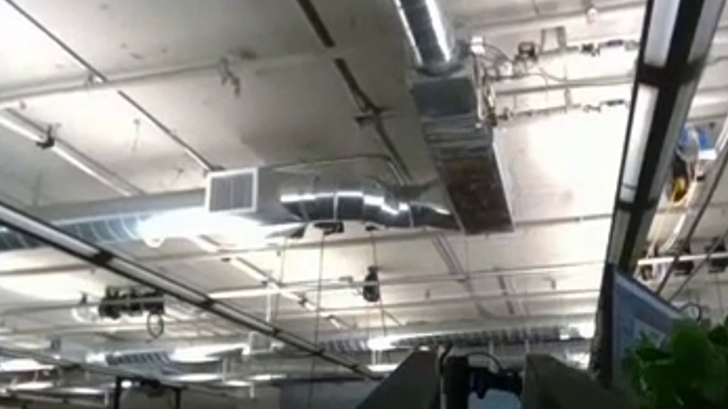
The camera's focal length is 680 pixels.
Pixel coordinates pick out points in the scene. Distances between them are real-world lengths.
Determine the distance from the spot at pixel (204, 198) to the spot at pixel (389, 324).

roughly 2.01 m

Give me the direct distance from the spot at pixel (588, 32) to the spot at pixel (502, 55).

Estimated: 0.37 m.

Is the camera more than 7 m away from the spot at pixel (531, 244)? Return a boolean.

False

